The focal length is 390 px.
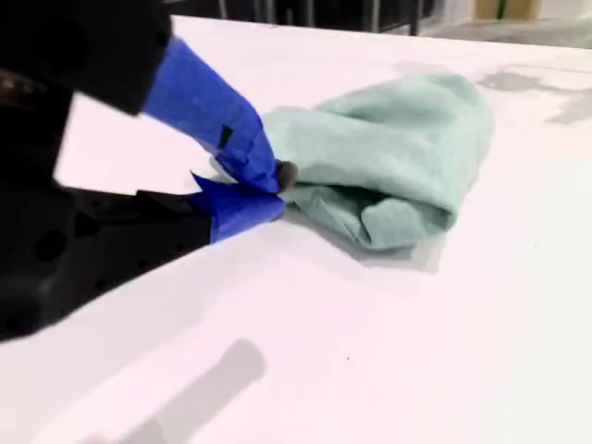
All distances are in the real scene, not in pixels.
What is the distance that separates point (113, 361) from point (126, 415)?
0.02 metres

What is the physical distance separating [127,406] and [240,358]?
1.46 inches

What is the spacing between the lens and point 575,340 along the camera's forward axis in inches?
5.38

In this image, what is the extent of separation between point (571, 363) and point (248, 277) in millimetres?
121

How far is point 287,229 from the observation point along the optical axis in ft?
0.65

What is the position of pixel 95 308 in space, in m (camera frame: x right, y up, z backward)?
(-0.089, -0.042, -0.164)

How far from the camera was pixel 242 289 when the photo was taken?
0.546ft

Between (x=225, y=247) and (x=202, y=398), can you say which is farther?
(x=225, y=247)

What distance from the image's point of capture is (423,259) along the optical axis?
175mm

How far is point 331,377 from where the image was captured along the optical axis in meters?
0.13

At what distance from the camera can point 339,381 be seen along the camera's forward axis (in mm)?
130

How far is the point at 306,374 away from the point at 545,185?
0.17 metres

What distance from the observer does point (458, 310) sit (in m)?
0.15

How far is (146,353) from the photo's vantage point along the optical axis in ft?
0.47

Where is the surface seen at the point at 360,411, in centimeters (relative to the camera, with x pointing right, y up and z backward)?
(1.3, -6.5, -12.2)

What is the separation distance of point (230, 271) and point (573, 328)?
0.13m

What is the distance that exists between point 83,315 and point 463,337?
0.14 m

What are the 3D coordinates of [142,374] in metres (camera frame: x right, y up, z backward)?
(-0.059, -0.060, -0.138)

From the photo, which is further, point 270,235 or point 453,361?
point 270,235

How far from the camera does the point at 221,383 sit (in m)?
0.13
